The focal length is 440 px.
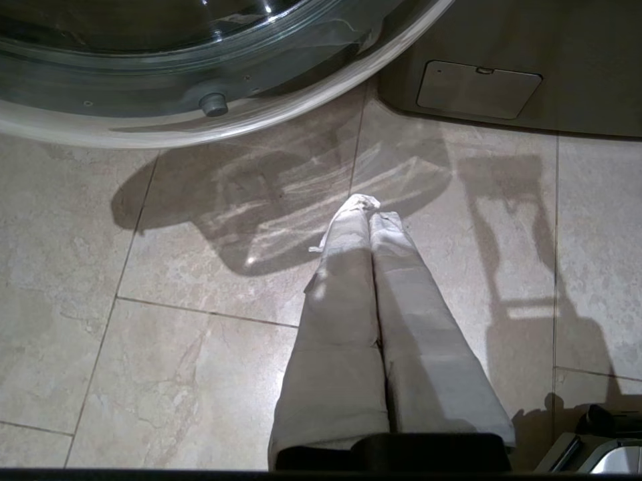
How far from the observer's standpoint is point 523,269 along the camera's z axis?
2.196 ft

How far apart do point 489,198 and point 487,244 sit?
80 mm

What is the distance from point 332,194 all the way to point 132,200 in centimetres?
33.1

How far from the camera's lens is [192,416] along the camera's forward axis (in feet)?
2.04

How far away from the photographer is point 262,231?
702 mm

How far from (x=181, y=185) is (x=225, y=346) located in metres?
0.28

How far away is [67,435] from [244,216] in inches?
16.05

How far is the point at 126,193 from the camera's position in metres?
0.73

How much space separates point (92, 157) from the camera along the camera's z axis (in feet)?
2.47

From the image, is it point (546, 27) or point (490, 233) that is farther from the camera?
point (490, 233)

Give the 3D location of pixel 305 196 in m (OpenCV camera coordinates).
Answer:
(-0.026, -0.073, 0.719)

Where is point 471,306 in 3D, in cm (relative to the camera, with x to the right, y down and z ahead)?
(22.7, 10.1, 65.6)

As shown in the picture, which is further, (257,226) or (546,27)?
(257,226)

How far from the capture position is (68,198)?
0.73 meters

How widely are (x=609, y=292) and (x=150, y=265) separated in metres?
0.71

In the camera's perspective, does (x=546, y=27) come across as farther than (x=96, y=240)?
No

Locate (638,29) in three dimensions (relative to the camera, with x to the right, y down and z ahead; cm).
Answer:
(37.4, -24.9, 50.7)

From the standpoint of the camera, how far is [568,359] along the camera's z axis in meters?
0.63

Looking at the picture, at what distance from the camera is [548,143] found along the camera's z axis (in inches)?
28.76

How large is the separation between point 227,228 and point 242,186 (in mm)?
77

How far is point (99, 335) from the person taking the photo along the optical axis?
2.164 feet
